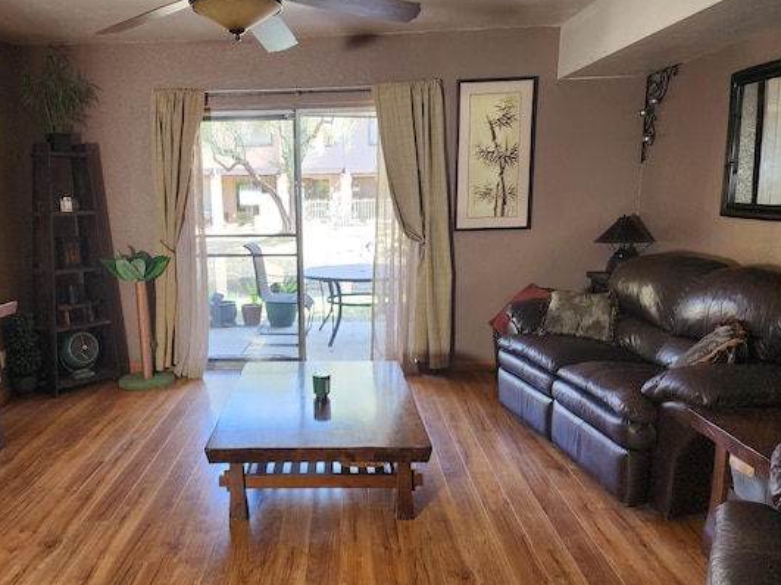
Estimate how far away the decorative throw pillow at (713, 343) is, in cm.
279.3
